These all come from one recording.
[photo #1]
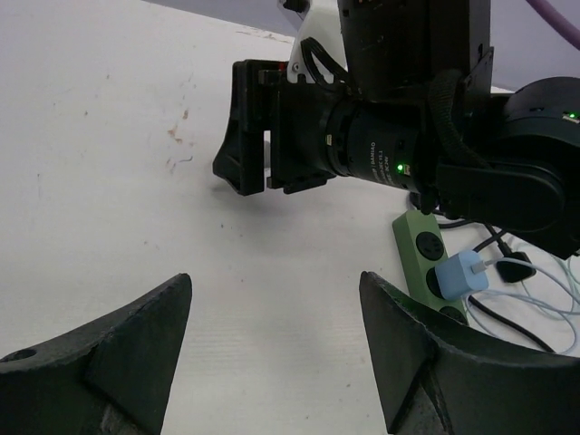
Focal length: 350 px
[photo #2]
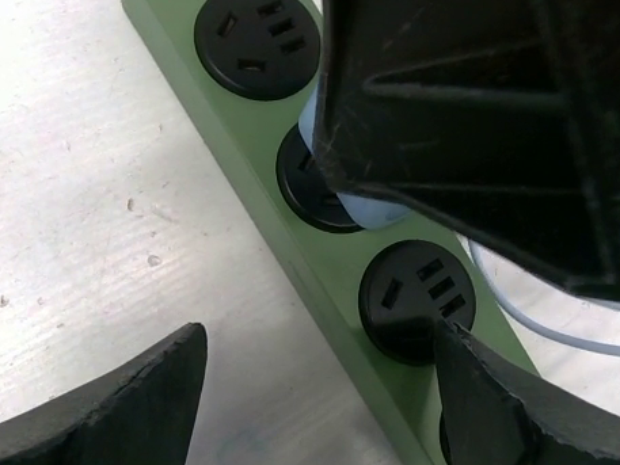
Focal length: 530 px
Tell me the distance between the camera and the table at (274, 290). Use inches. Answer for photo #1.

about 14.2 inches

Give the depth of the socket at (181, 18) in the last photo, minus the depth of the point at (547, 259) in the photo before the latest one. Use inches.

-13.7 inches

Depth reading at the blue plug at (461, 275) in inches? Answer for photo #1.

about 14.0 inches

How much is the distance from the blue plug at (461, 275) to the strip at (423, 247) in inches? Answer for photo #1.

about 2.3 inches

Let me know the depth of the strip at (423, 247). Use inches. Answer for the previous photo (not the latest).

about 15.9 inches

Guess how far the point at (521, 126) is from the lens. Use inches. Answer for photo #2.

about 2.8 inches

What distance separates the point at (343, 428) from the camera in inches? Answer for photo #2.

about 6.7 inches

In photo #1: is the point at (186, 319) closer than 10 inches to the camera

yes

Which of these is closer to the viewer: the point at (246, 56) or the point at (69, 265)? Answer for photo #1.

the point at (69, 265)

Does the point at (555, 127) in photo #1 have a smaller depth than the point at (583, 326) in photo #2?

yes

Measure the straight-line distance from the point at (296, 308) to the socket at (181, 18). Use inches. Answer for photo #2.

about 3.7 inches

